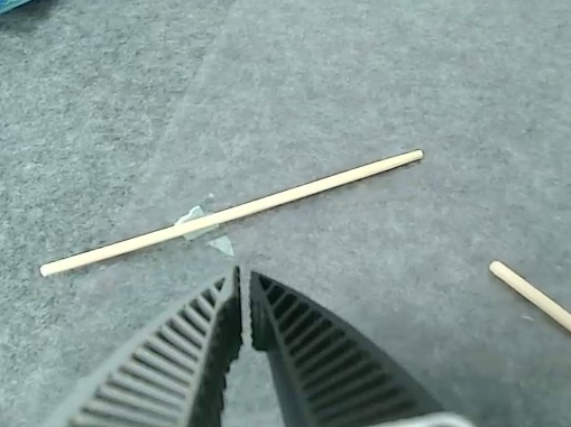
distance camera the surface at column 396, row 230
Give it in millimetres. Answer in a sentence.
The distance from the camera to the surface at column 396, row 230 is 235 mm.

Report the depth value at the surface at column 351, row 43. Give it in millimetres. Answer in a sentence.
The depth of the surface at column 351, row 43 is 306 mm.

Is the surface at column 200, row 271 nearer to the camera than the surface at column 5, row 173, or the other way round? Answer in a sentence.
Comparing how far the surface at column 5, row 173 and the surface at column 200, row 271 are from the camera, the nearer is the surface at column 200, row 271.

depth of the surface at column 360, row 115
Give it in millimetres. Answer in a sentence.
From the lens, the surface at column 360, row 115 is about 274 mm away.

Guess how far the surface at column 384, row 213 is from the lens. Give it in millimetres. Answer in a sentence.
The estimated depth of the surface at column 384, row 213 from the camera is 241 mm.

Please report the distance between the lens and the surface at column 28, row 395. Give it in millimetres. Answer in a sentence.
The z-distance from the camera to the surface at column 28, row 395 is 211 mm.

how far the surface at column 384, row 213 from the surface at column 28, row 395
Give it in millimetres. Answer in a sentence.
As the crow flies, the surface at column 384, row 213 to the surface at column 28, row 395 is 173 mm.

